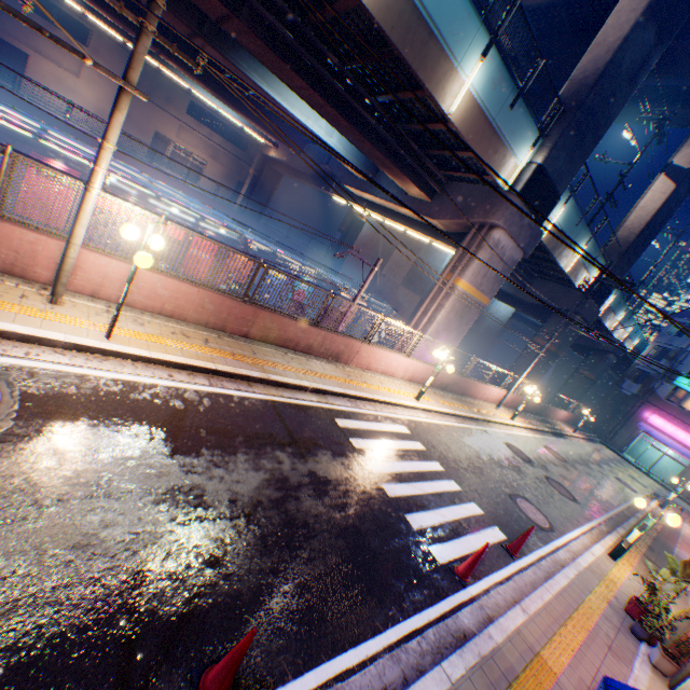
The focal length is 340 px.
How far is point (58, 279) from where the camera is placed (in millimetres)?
6500

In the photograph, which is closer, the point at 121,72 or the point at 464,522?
the point at 464,522

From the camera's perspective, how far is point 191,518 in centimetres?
457

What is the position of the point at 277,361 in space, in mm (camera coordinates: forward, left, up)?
(9891, 1932, -479)

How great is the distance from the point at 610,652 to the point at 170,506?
8.28 meters

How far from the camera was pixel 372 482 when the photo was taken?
7520 millimetres

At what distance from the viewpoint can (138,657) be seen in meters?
3.12

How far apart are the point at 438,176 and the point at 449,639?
18.0m

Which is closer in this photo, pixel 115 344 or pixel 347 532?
pixel 347 532

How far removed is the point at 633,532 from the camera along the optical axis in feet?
33.1

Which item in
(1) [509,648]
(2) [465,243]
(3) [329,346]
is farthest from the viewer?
(2) [465,243]

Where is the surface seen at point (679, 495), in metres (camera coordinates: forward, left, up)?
(31.28, -30.35, -13.64)

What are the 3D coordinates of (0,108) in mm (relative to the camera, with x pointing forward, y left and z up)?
(15844, 15819, 10868)

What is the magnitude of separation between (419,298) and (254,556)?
2766 centimetres

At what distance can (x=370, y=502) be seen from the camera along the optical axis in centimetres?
686

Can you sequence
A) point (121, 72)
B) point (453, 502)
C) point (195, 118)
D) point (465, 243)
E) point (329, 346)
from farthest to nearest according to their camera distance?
point (195, 118)
point (121, 72)
point (465, 243)
point (329, 346)
point (453, 502)

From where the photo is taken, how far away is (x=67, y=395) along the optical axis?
5.23m

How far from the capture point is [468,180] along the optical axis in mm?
17375

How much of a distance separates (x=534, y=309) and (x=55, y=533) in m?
31.0

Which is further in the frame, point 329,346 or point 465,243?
point 465,243

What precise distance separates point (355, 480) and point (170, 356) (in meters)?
4.66

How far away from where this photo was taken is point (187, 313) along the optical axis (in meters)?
8.78

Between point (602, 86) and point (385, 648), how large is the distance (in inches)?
807
